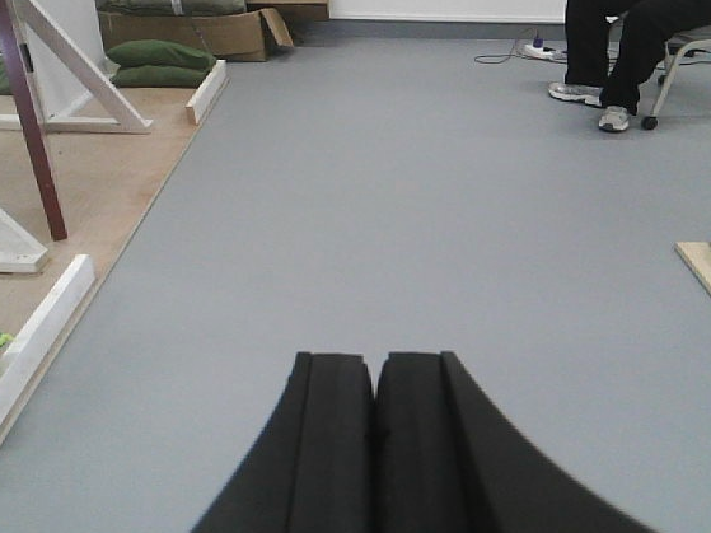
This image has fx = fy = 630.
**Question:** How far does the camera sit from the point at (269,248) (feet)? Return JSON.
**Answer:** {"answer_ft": 6.0}

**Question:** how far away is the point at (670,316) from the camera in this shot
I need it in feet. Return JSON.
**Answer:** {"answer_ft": 5.2}

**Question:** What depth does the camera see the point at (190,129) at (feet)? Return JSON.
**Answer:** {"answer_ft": 8.4}

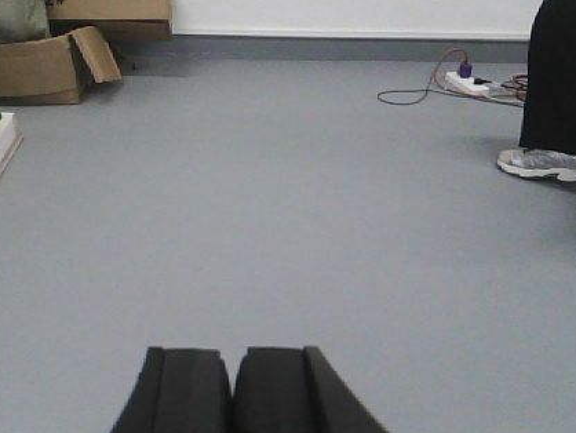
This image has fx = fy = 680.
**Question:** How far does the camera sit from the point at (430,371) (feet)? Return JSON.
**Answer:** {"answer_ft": 4.7}

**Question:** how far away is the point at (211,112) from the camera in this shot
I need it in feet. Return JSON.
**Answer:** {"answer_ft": 8.4}

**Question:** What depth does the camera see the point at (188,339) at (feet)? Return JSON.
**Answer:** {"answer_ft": 4.8}

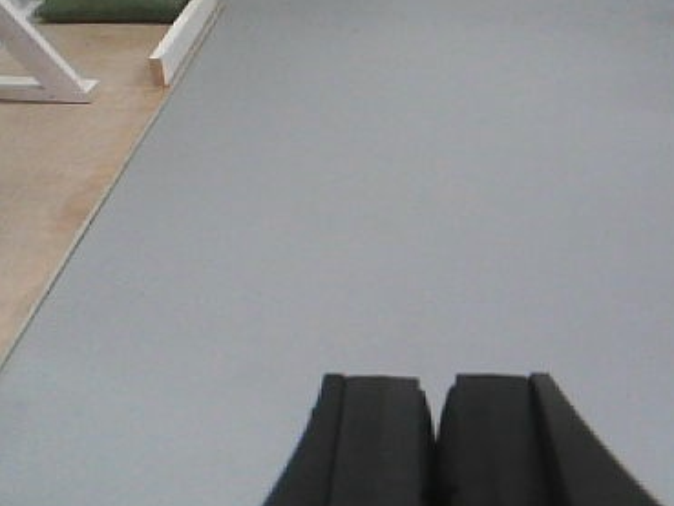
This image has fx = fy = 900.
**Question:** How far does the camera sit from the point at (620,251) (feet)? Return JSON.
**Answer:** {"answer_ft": 5.6}

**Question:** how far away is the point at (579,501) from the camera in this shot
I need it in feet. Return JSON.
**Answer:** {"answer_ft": 0.3}

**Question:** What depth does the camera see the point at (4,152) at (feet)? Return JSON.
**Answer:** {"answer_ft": 6.9}

